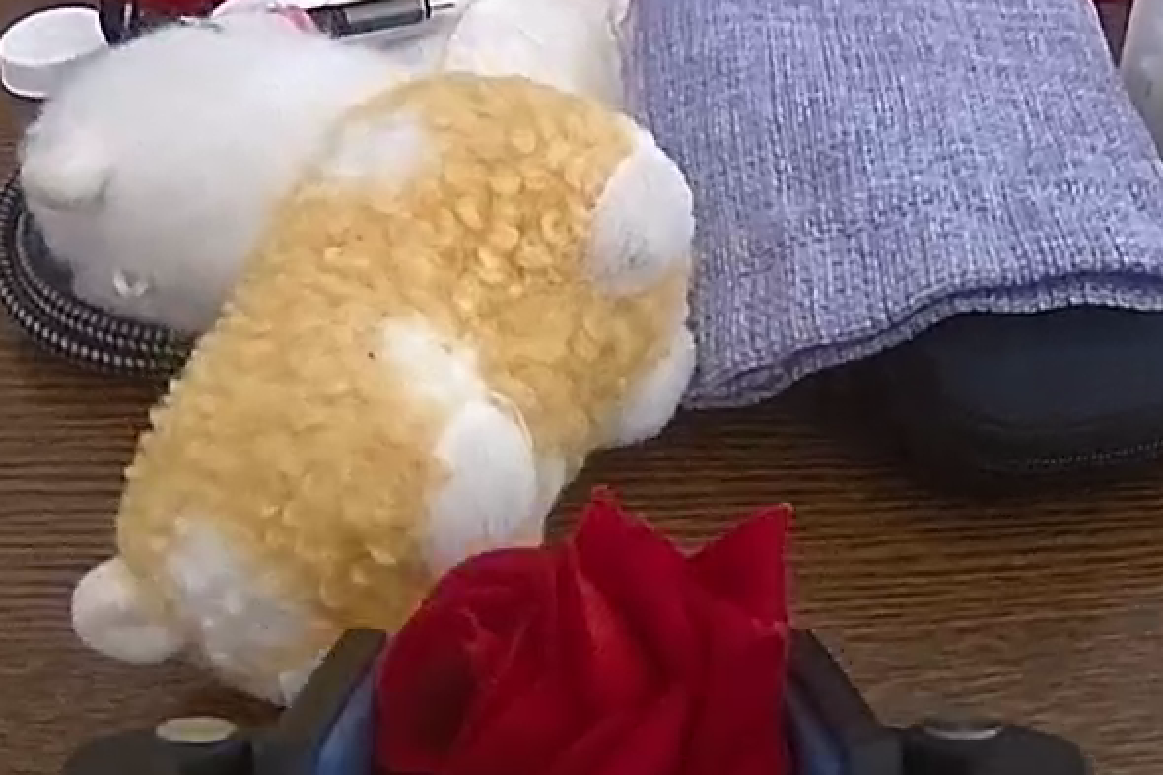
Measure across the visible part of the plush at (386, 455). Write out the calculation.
Physical span ≈ 9.5 cm
Edge pixels: (246, 689), (597, 104)
Span in pixels = √((597 - 246)² + (689 - 104)²) = 682 px
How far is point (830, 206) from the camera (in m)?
0.23
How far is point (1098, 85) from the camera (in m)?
0.26
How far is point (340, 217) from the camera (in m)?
0.20
